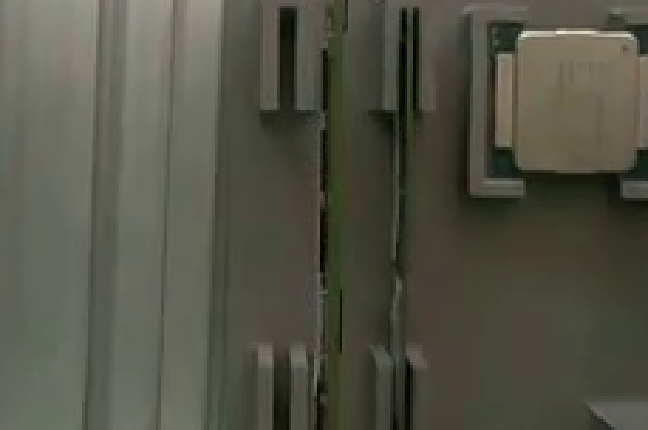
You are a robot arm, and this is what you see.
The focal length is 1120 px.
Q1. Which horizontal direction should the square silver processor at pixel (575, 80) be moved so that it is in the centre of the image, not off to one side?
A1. left

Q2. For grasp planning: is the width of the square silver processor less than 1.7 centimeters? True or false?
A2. False

